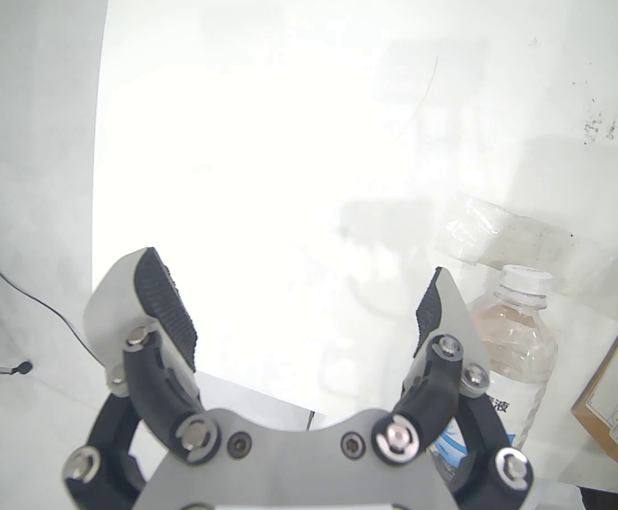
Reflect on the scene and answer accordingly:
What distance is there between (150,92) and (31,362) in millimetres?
1786

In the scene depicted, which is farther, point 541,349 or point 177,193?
point 177,193

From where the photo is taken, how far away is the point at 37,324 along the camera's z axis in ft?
3.76

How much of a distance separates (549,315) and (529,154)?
13.3cm

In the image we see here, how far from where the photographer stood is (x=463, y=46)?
18.2 cm

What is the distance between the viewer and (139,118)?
230 mm

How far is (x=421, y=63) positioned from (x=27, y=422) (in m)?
2.39

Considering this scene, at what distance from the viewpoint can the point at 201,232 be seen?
248mm

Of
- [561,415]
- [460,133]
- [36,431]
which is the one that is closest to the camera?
[460,133]

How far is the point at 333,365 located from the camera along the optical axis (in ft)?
0.85

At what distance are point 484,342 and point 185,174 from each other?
275mm

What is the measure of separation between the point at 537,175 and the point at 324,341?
21.8cm

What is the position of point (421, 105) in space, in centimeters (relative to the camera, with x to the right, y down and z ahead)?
(8.3, -11.0, 19.5)

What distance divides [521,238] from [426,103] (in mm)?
126

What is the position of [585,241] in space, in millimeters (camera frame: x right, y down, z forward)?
(214, -11, 200)

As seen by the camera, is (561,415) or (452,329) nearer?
(452,329)

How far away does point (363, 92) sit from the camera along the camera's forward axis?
19.9 centimetres

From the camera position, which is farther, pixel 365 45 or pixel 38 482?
pixel 38 482

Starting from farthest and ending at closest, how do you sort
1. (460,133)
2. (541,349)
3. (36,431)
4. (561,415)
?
1. (36,431)
2. (561,415)
3. (460,133)
4. (541,349)

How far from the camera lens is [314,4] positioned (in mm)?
189

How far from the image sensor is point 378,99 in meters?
0.20

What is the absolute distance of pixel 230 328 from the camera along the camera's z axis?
26.9 centimetres

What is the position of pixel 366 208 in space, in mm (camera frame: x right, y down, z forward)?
(47, -38, 220)
